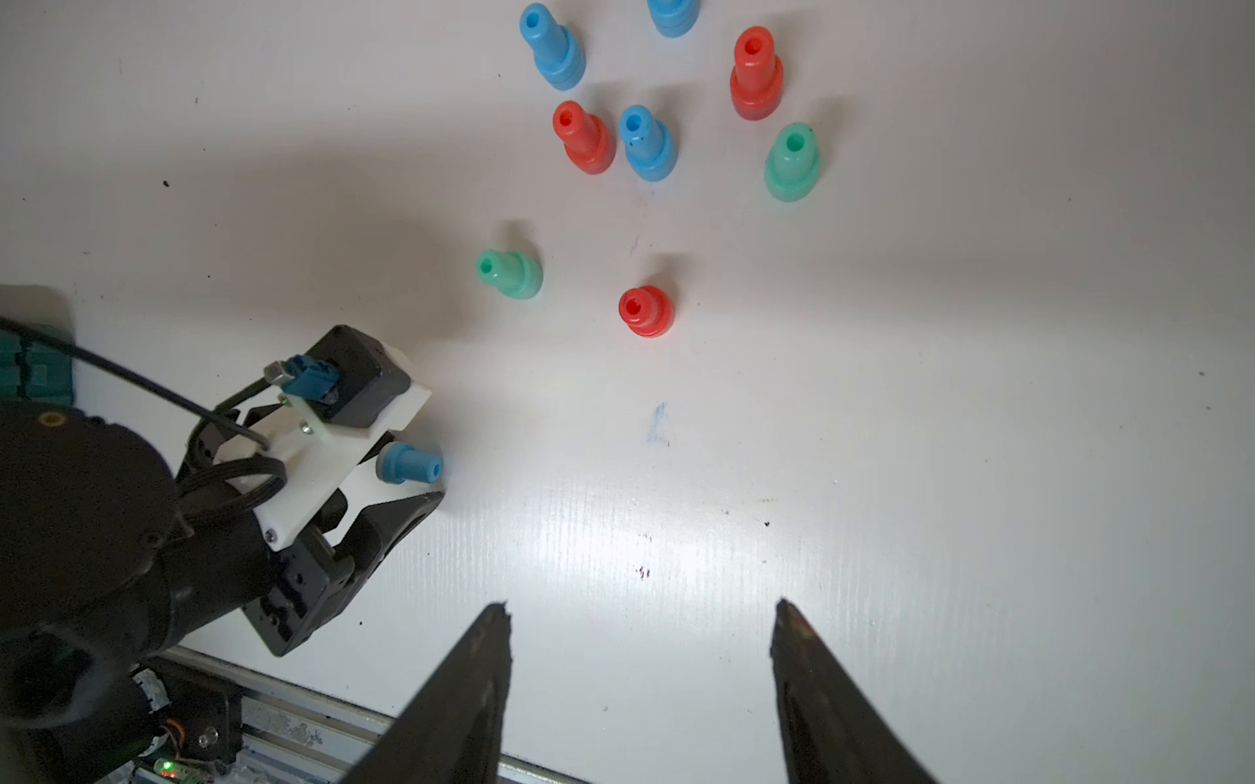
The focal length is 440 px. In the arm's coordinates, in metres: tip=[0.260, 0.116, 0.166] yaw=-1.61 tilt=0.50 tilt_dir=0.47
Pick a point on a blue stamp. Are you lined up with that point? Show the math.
Blue stamp: pixel (410, 465)
Going straight down, the gripper lands at: (712, 473)
Error right in the picture ≈ -0.188 m
Error up in the picture ≈ -0.003 m
Picture right, in the arm's axes = (cos(yaw), sin(yaw)) = (cos(-1.61), sin(-1.61)) = (-0.039, -0.999)
Picture up, in the arm's axes = (-sin(yaw), cos(yaw)) = (0.999, -0.039)
Move = error right × picture right + error up × picture up = -0.188 × (-0.039, -0.999) + (-0.003) × (0.999, -0.039) = (0.004, 0.188) m
Goal = tip + move = (0.260, 0.116) + (0.004, 0.188) = (0.264, 0.304) m
Distance to move = √(0.004² + 0.188²) = 0.188 m
Lined up (within 0.02 m)? 0.188 ≥ 0.02, so no
